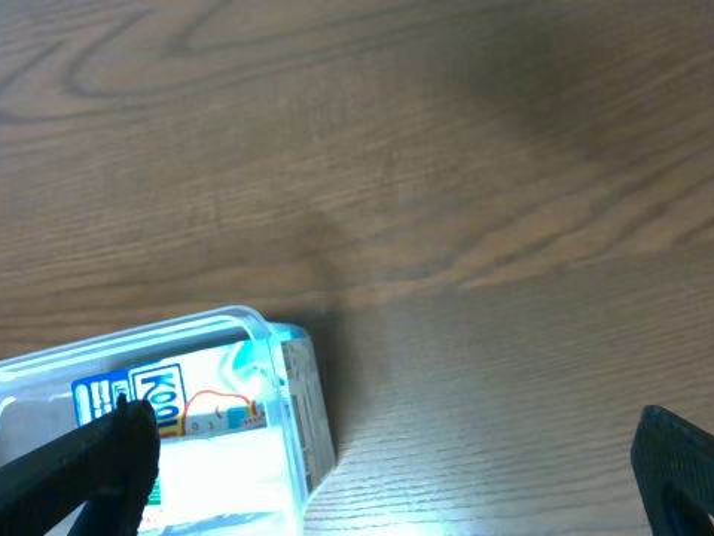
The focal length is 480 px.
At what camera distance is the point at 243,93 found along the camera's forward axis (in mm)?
392

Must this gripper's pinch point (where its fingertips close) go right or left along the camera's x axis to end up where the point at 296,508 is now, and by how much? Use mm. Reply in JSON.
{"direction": "left", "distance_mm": 42}

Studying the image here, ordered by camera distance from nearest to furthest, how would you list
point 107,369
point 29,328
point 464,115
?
1. point 464,115
2. point 107,369
3. point 29,328

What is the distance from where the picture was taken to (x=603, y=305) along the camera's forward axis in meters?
0.301

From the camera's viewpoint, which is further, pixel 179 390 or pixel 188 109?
pixel 188 109

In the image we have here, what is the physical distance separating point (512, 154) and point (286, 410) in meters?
0.225

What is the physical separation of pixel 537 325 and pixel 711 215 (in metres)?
0.130

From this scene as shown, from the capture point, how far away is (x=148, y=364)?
13.76 inches

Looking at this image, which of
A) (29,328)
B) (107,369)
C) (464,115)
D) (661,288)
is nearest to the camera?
(661,288)

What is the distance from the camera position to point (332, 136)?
0.366m

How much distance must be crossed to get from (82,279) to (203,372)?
6.14 inches

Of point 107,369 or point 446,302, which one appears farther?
point 107,369

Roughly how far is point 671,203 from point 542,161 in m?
0.086

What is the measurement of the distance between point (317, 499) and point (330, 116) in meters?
0.278

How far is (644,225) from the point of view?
11.75 inches

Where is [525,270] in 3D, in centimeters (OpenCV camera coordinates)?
(11.4, 0.2, 31.7)

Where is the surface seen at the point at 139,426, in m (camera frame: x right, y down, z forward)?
(-0.040, 0.029, 0.093)

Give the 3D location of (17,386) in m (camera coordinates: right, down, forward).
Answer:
(-0.278, 0.097, 0.417)

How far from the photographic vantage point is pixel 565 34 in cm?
32.5

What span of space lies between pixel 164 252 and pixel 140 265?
2.4cm

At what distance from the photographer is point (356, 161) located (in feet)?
1.177

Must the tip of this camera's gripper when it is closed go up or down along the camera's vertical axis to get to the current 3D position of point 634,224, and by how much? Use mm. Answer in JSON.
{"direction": "up", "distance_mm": 63}

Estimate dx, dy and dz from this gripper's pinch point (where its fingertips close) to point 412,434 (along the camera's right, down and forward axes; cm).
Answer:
(3.1, 7.9, 23.2)

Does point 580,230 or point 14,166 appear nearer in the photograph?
point 580,230

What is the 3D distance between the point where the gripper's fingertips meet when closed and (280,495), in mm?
225

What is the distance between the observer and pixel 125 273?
40.3cm

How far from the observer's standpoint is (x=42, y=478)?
6.9 centimetres
